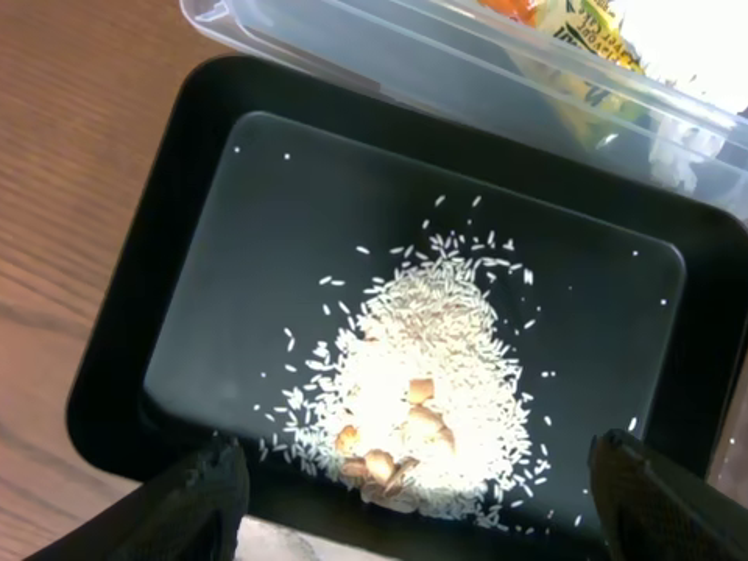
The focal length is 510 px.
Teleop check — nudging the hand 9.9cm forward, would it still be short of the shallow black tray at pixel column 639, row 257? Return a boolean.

True

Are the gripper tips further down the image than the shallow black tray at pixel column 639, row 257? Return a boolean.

True

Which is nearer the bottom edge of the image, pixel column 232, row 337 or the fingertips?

The fingertips

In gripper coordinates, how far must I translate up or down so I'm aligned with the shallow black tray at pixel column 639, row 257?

Down by 3.3cm

